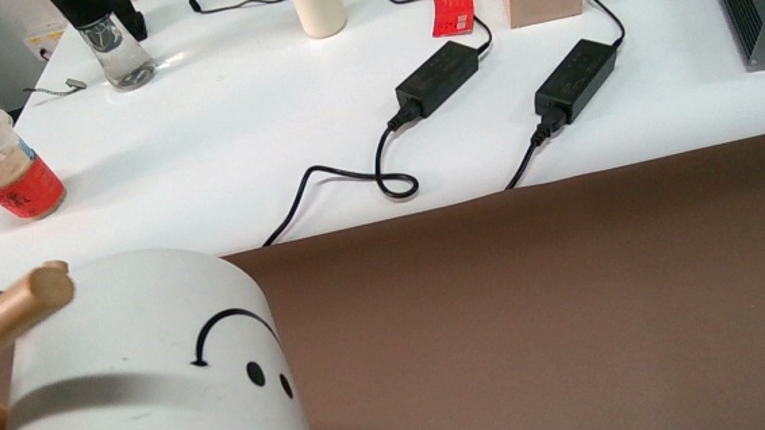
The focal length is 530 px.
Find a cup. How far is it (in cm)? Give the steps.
Position in the image: (157, 376)
Edges: (10, 400), (305, 423)
Size in pixels = sqrt((305 - 10)^2 + (423 - 400)^2) = 296 px
Actual size ≈ 8.6 cm
Depth = focal length * actual size / size in pixels = 530 * 8.6 / 296 = 15.4 cm
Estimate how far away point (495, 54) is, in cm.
66.8
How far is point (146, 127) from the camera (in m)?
0.743
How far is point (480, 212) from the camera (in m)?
0.518
